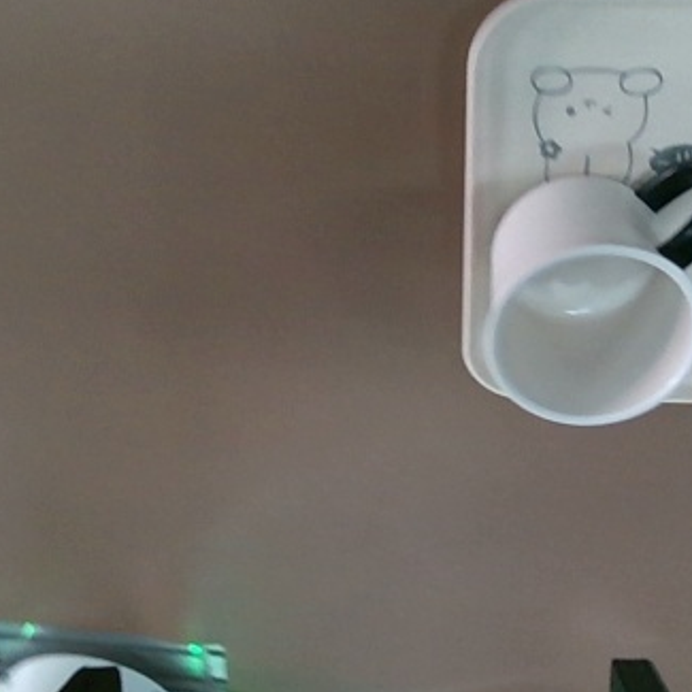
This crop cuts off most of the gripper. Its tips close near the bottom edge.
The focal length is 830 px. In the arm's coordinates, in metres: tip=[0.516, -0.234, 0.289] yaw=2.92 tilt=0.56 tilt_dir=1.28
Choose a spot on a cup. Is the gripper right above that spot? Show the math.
Cup: pixel (592, 305)
Spot straight below the gripper: (425, 134)
Offset right in the picture ≈ 0.089 m
Offset up in the picture ≈ -0.095 m
Picture right, in the arm's axes = (cos(yaw), sin(yaw)) = (cos(2.92), sin(2.92)) = (-0.976, 0.220)
Picture up, in the arm's axes = (-sin(yaw), cos(yaw)) = (-0.220, -0.976)
Move = offset right × picture right + offset up × picture up = 0.089 × (-0.976, 0.220) + (-0.095) × (-0.220, -0.976) = (-0.066, 0.112) m
Target = tip + move = (0.516, -0.234) + (-0.066, 0.112) = (0.450, -0.122) m
Length of the move = √((-0.066)² + 0.112²) = 0.130 m
Lined up (within 0.02 m)? 0.130 ≥ 0.02, so no
